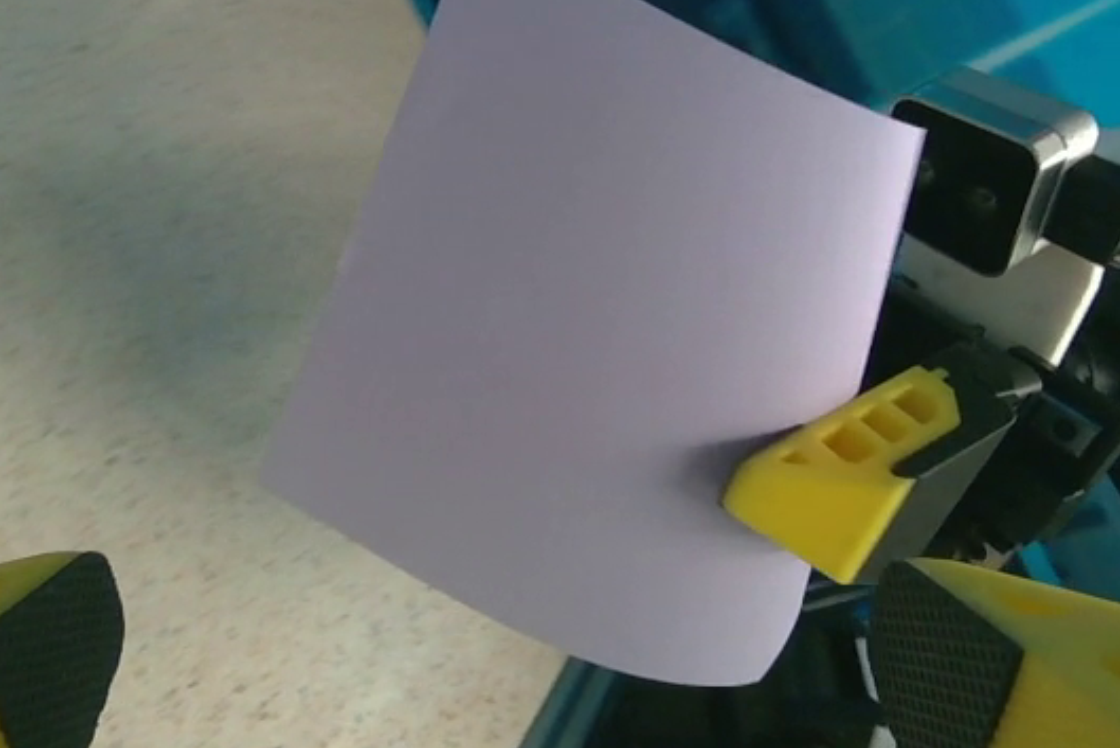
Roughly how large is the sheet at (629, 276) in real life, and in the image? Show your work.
True size: about 15.0 cm
Edge pixels: (499, 620), (719, 42)
Size in the image = sqrt((719 - 499)^2 + (620 - 42)^2) = 618 px
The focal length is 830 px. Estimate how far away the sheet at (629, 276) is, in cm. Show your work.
Depth = focal length * true size / size in the image = 830 * 15.0 / 618 = 20.1 cm
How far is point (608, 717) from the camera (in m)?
0.50
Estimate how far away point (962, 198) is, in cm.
21.5
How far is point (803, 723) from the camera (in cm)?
42.7
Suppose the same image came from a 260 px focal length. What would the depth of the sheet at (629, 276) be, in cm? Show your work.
Depth = focal length * true size / size in the image = 260 * 15.0 / 618 = 6.3 cm
